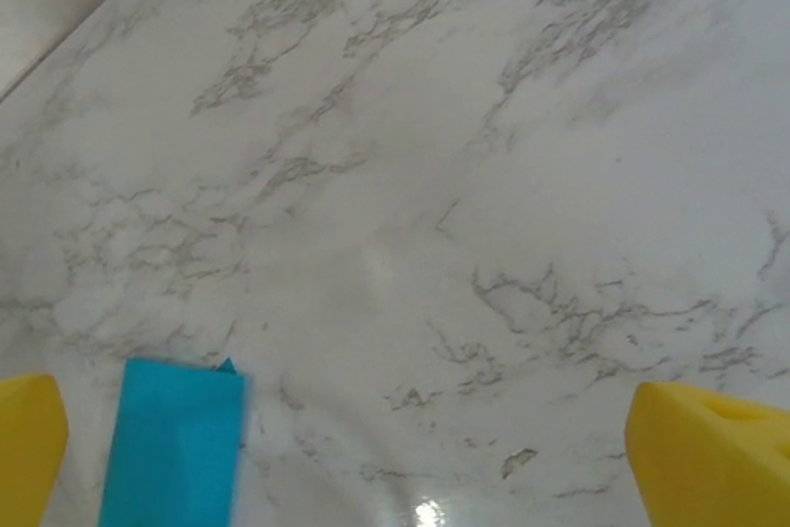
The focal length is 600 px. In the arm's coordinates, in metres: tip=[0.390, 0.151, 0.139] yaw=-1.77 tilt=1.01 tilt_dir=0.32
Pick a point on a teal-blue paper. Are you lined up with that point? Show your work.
Teal-blue paper: at (170, 482)
Where the gripper would land, going straight down: (596, 420)
Offset right in the picture ~ -0.199 m
Offset up in the picture ~ -0.026 m
Picture right, in the arm's axes = (cos(yaw), sin(yaw)) = (cos(-1.77), sin(-1.77)) = (-0.198, -0.980)
Picture up, in the arm's axes = (-sin(yaw), cos(yaw)) = (0.980, -0.198)
Move = offset right * picture right + offset up * picture up = -0.199 * (-0.198, -0.980) + (-0.026) * (0.980, -0.198) = (0.014, 0.200) m
New position = tip + move = (0.390, 0.151) + (0.014, 0.200) = (0.404, 0.351) m
Distance to move = sqrt(0.014**2 + 0.200**2) = 0.200 m
Lined up (within 0.02 m)? 0.200 >= 0.02, so no
